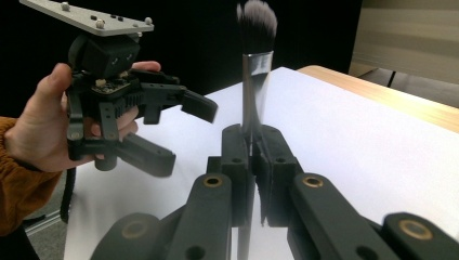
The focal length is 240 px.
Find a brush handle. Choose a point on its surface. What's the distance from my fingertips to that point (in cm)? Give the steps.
Where the fingertips would meet: at (247, 143), depth ≈ 11.2 cm
Brush handle: at (257, 62), depth ≈ 8.3 cm
Ahead = object depth - fingertip depth = 8.3 - 11.2 = -2.9 cm
Right of the fingertips ≈ 0.1 cm
Down from the fingertips ≈ -3.0 cm
Distance = sqrt(ahead^2 + right^2 + down^2) = sqrt((-2.9)^2 + 0.1^2 + (-3.0)^2) = 4.2 cm
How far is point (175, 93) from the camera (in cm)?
25.6
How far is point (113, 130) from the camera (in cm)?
17.4
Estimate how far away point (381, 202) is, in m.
0.248
